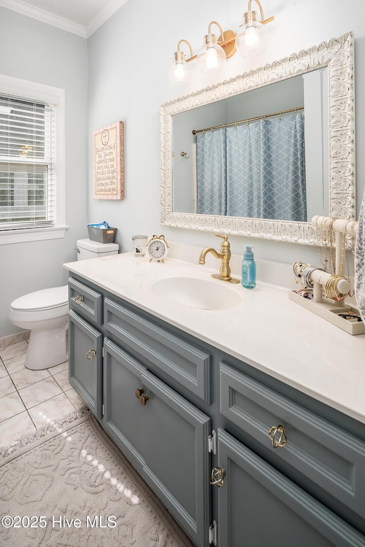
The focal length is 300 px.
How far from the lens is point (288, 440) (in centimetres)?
70

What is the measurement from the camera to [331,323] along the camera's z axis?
942 mm

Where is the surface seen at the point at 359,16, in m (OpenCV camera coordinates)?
(0.61, -0.88, 1.04)

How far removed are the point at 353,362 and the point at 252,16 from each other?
1.38 m

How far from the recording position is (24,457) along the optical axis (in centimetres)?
149

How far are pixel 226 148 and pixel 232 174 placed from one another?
0.14 meters

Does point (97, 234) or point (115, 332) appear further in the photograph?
point (97, 234)

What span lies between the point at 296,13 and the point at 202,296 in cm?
124

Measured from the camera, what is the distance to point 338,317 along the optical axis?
0.91m

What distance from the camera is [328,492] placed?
63cm

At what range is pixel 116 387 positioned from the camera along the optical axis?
4.52ft

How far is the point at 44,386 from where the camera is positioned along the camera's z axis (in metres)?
2.07

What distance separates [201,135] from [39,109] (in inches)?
68.1

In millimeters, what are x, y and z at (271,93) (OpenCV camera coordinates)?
(387, -778, 1307)

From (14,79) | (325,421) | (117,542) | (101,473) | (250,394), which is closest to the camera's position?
(325,421)

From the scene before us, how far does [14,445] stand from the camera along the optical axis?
1562mm

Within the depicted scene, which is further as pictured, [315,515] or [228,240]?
[228,240]

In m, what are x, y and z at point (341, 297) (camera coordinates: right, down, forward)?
(0.51, 0.08, 0.97)

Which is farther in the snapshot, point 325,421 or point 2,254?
point 2,254

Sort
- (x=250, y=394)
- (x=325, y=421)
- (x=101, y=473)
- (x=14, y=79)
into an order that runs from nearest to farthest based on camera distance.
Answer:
(x=325, y=421) → (x=250, y=394) → (x=101, y=473) → (x=14, y=79)

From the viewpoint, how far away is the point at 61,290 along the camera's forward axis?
8.14ft

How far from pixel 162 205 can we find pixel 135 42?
3.93ft

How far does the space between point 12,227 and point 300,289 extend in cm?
235
